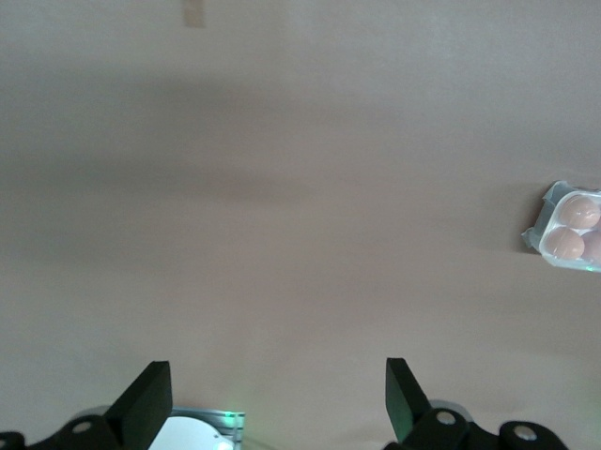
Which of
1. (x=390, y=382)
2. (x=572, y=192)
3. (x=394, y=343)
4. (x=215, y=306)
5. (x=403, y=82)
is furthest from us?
(x=394, y=343)

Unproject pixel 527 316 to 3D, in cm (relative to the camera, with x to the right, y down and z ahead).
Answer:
(36.4, 14.2, 58.6)

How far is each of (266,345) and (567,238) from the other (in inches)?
18.27

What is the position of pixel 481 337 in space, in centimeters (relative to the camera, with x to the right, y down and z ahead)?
(29.7, 18.1, 60.4)

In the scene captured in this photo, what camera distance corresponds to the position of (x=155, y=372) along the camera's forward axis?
5.39 inches

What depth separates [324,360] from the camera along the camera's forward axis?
621mm

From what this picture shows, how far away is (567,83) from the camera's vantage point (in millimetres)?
432

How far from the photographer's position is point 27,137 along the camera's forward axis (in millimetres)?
451

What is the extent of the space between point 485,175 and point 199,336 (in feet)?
1.620

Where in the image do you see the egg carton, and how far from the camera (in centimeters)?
[569, 229], 47.2 centimeters

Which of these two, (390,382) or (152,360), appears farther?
(152,360)

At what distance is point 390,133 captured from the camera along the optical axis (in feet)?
1.495

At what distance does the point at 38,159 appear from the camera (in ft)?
1.521

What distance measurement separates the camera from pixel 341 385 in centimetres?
64.8

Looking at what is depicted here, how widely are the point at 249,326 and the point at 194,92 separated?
35.9cm

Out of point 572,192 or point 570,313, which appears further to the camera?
point 570,313

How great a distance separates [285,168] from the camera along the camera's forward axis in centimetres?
47.3

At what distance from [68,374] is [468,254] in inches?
27.32
